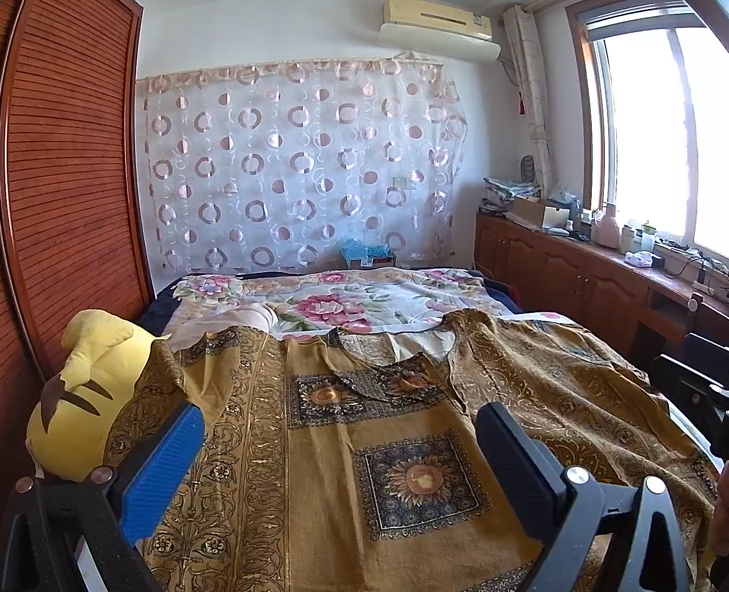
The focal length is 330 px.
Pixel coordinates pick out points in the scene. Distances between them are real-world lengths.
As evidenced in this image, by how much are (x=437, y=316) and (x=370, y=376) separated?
0.800 metres

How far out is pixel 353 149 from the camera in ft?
6.407

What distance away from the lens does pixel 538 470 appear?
66 millimetres

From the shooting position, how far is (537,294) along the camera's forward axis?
5.499 ft

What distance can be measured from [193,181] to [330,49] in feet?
4.131

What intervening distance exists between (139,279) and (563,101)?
2.571 metres

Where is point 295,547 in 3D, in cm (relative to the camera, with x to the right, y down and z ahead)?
(-4.3, 16.8, 16.7)

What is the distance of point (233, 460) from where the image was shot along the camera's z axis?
0.237m

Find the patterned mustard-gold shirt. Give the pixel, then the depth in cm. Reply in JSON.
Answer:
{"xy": [389, 436], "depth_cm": 27.8}

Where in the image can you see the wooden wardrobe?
[30, 199]

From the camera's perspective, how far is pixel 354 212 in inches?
82.87

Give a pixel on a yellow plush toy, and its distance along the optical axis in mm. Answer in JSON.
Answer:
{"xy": [78, 409], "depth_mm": 340}

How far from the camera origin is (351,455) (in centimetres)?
25.4

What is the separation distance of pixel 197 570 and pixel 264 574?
1.83 inches

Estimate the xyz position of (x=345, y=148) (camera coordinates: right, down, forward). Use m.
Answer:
(-0.107, -0.949, 1.945)

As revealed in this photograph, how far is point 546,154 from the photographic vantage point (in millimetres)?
1802

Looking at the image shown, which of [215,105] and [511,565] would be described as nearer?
[511,565]

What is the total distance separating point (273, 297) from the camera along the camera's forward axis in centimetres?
123.0

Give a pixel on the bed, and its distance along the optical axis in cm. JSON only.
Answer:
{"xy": [347, 298], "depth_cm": 123.7}

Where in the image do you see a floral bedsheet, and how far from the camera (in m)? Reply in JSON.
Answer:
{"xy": [373, 293], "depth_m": 1.294}

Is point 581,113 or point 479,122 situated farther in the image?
point 479,122

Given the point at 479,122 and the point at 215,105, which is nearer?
the point at 215,105
